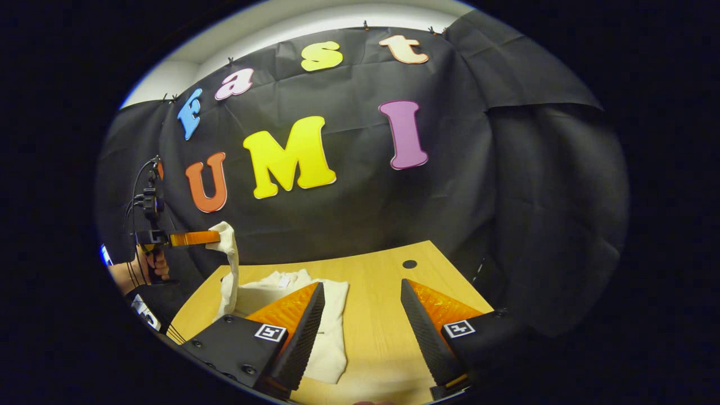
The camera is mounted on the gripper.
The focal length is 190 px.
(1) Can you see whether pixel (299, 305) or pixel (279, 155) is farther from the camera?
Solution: pixel (279, 155)
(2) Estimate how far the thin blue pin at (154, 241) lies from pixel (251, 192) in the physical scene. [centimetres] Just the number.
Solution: not in this picture
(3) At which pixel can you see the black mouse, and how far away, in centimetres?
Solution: not in the image
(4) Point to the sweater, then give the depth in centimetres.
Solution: (332, 314), 41.9 cm
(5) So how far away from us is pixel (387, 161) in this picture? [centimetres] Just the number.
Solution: 67.2
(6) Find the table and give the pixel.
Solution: (382, 292)
